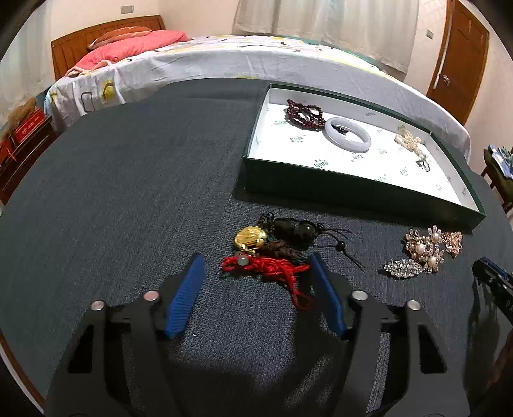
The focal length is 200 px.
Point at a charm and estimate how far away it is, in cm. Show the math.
Position in the image: (250, 238)
Opposite edges: (239, 249), (260, 228)
Size in the image = sqrt((260 - 239)**2 + (249 - 228)**2) = 30 px
Actual size ~ 2.0 cm
Distance from the camera = focal length * actual size / size in the image = 200 * 2.0 / 30 = 13.3 cm
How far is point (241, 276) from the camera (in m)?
0.120
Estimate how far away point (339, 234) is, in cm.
14.4
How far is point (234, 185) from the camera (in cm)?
17.0
